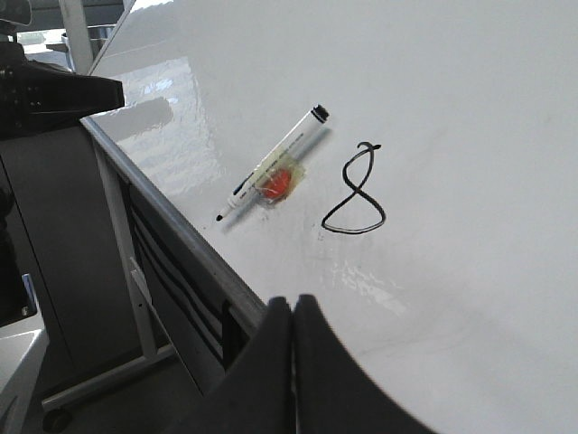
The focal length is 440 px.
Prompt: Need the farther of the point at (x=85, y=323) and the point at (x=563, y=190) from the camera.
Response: Looking at the point at (x=85, y=323) and the point at (x=563, y=190), the one further back is the point at (x=85, y=323).

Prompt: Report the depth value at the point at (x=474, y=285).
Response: Along the camera's viewing axis, the point at (x=474, y=285) is 249 mm out.

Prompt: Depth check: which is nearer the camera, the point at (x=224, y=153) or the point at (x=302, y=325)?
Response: The point at (x=224, y=153) and the point at (x=302, y=325) differ in depth, and the closer of them is the point at (x=302, y=325).

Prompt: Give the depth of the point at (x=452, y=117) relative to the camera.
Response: The point at (x=452, y=117) lies at roughly 298 mm from the camera.

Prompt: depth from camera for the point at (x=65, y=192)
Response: Along the camera's viewing axis, the point at (x=65, y=192) is 983 mm out.

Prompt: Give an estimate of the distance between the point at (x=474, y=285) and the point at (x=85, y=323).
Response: The distance from the point at (x=474, y=285) to the point at (x=85, y=323) is 1154 mm.

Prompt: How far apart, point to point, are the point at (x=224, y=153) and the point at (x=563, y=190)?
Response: The segment joining the point at (x=224, y=153) and the point at (x=563, y=190) has a length of 313 mm.

